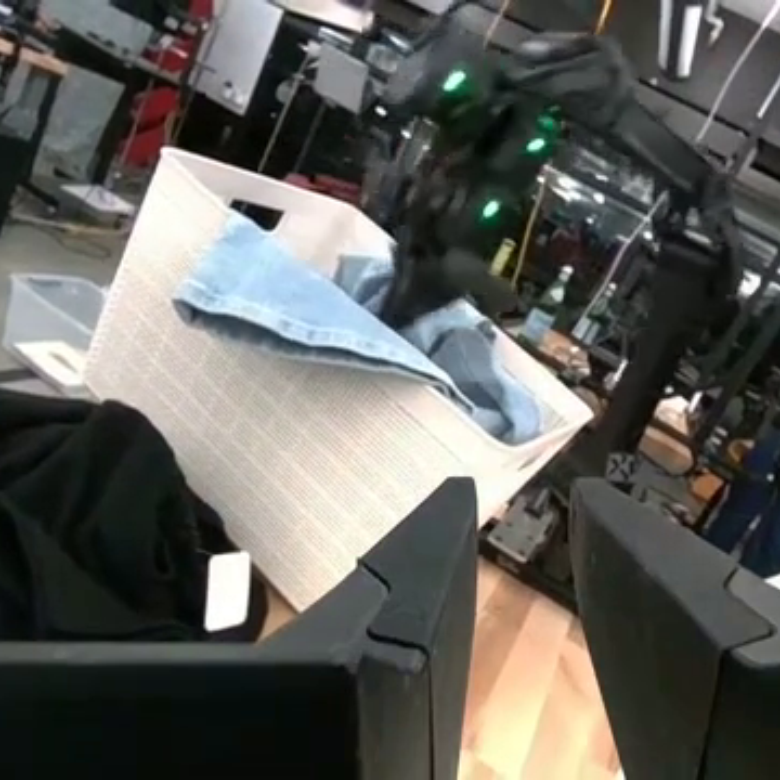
**Is the denim at x=254, y=293 to the gripper's left or to its right?**
The denim at x=254, y=293? left.

**How far in front of the end effector tip, along its axis, is the denim at x=254, y=293? A rough figure will do.**
Around 38 centimetres to go.

